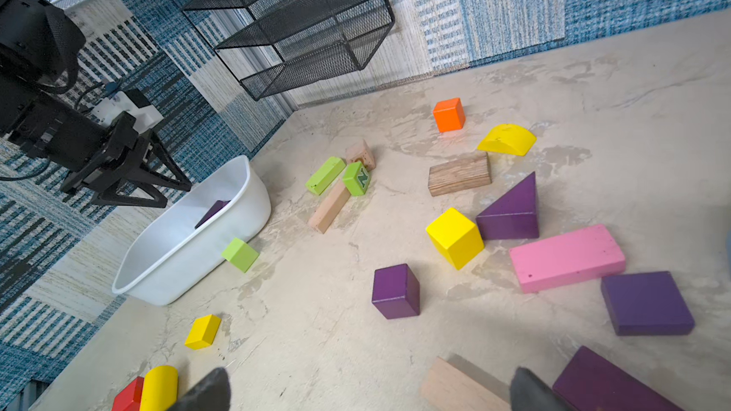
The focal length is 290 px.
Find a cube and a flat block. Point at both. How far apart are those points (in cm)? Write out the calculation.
Cube: pixel (396, 290), depth ≈ 21.8 cm
Flat block: pixel (646, 302), depth ≈ 15.6 cm
Offset in the image plane ≈ 13.1 cm
Depth offset = 21.8 - 15.6 = 6.2 cm
Total distance = sqrt(offset in the image plane^2 + depth offset^2) = sqrt(13.1^2 + 6.2^2) = 14.5 cm
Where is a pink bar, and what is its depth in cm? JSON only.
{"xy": [565, 258], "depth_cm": 18.9}
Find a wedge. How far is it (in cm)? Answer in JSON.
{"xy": [509, 214], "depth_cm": 21.3}
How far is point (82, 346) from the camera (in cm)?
55.3
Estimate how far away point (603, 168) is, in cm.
23.2
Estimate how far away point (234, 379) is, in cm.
28.3
